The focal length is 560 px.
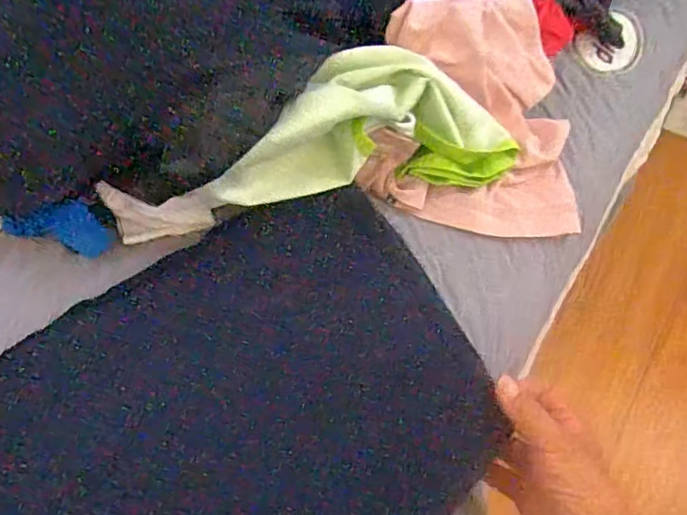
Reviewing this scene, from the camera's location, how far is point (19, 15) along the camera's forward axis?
0.420 m

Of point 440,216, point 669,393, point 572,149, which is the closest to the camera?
point 440,216

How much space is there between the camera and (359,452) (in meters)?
0.390

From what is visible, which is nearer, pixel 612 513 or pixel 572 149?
pixel 612 513

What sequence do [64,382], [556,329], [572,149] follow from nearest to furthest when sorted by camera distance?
[64,382], [572,149], [556,329]

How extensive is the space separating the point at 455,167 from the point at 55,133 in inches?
12.71

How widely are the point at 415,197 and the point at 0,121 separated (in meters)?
0.330

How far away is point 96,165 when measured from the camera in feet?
1.512

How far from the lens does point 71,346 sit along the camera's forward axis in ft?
1.259

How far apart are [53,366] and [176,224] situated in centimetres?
13.8

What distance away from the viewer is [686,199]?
1023mm

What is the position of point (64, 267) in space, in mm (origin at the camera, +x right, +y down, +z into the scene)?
(-217, 8, 429)

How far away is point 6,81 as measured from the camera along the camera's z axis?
426 millimetres

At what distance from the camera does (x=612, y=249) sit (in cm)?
95.0

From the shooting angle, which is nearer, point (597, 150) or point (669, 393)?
point (597, 150)

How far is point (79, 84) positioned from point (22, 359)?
22.2 cm

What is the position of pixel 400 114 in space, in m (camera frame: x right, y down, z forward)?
(0.042, -0.105, 0.410)

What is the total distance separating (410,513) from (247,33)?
413 millimetres

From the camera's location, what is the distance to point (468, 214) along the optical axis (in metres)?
0.439

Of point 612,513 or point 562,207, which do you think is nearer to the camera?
point 612,513

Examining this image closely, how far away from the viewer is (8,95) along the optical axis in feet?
1.409

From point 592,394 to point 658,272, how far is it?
0.256 m

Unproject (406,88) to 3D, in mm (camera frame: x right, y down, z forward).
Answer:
(46, -123, 406)
